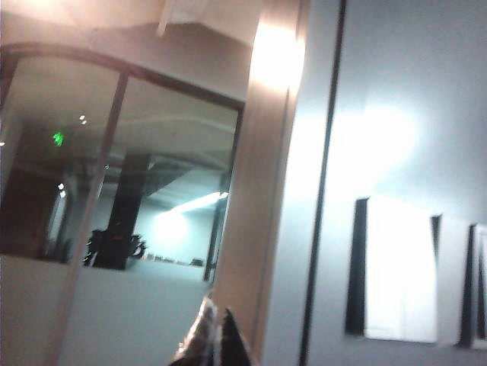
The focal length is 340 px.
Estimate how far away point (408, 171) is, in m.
0.25
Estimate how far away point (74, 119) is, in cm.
240.4
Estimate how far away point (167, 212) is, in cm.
257.7
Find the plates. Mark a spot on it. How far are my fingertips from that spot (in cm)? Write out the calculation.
Where the fingertips would meet: at (216, 322), depth ≈ 9.5 cm
Plates: at (400, 267), depth ≈ 22.5 cm
Forward = object depth − fingertip depth = 22.5 − 9.5 = 13.0 cm
Right of the fingertips ≈ 10.7 cm
Down from the fingertips ≈ 1.6 cm
Distance = √(forward² + right² + down²) = √(13.0² + 10.7² + 1.6²) = 16.9 cm
